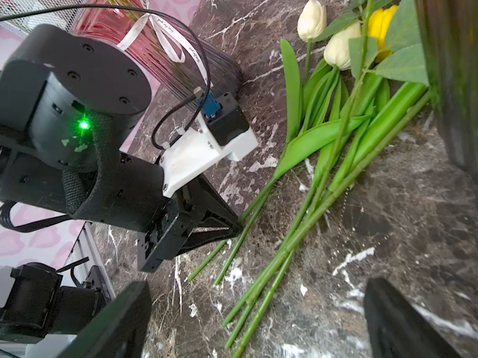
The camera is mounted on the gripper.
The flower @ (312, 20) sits 12.0 inches from the gripper's fingertips.
